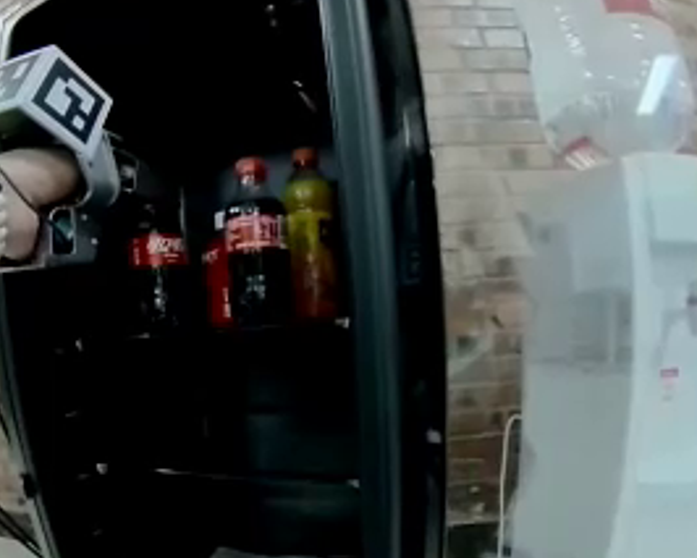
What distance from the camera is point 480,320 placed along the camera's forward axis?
3.070 ft

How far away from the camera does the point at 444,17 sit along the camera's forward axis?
0.96 metres

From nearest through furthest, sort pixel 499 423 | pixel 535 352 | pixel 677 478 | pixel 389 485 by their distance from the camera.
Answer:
1. pixel 389 485
2. pixel 677 478
3. pixel 535 352
4. pixel 499 423

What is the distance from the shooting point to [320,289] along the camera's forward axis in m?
0.48

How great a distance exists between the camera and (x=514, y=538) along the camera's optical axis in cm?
72.2

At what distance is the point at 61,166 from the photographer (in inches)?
8.58

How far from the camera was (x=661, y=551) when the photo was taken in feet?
1.34

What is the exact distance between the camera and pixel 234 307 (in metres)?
0.37

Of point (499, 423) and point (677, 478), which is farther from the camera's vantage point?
point (499, 423)

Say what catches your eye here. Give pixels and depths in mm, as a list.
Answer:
- bottles [244, 250]: 358 mm

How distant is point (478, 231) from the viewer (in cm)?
94.3

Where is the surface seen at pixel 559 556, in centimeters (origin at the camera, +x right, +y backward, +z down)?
(38.7, -54.3, 46.5)

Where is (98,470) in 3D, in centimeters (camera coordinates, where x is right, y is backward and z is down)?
(-27.7, -34.9, 19.9)

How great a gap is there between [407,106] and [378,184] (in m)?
0.05

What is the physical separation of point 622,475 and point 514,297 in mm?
534

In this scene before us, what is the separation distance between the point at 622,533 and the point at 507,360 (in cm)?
51.5

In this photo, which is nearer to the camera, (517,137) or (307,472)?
(307,472)

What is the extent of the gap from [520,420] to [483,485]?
22.7 centimetres
